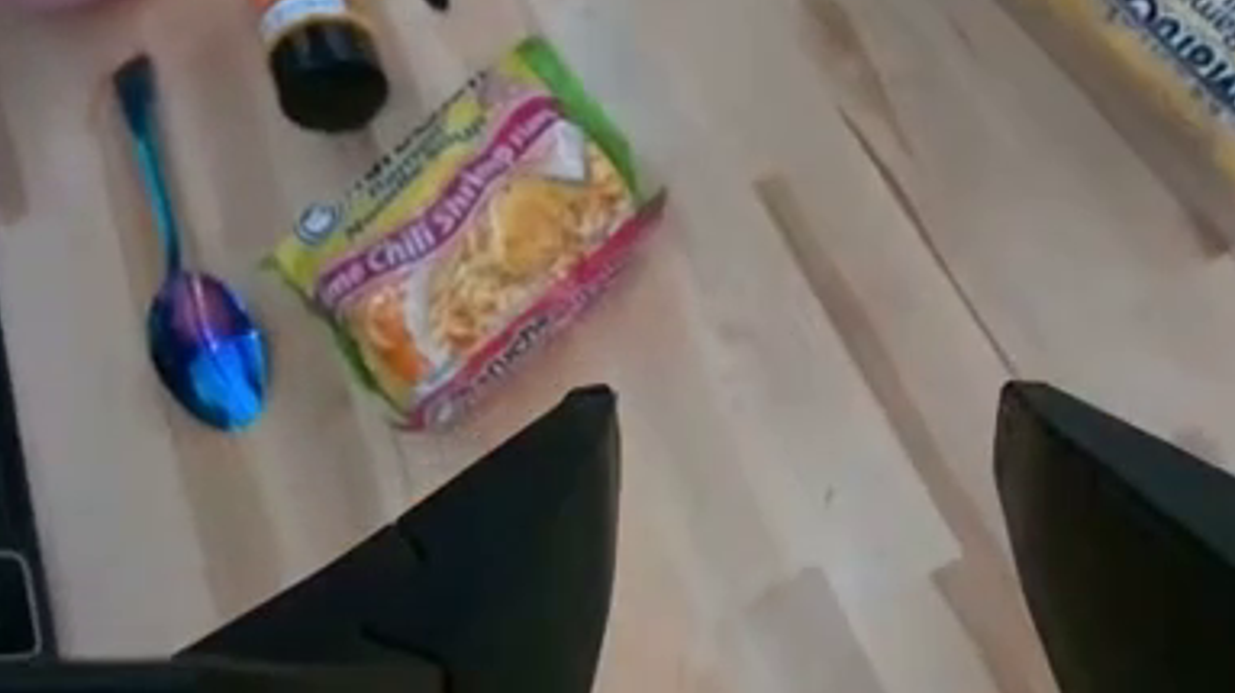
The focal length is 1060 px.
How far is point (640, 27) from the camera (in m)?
0.444
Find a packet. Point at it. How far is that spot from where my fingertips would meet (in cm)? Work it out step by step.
Where the fingertips would meet: at (835, 443), depth ≈ 10.9 cm
Packet: at (475, 240), depth ≈ 37.5 cm
Forward = object depth − fingertip depth = 37.5 − 10.9 = 26.6 cm
Right of the fingertips ≈ -10.2 cm
Down from the fingertips ≈ -2.7 cm
Straight-line distance = √(forward² + right² + down²) = √(26.6² + (-10.2)² + (-2.7)²) = 28.6 cm
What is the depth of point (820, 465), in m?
0.361
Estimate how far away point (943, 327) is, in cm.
37.0
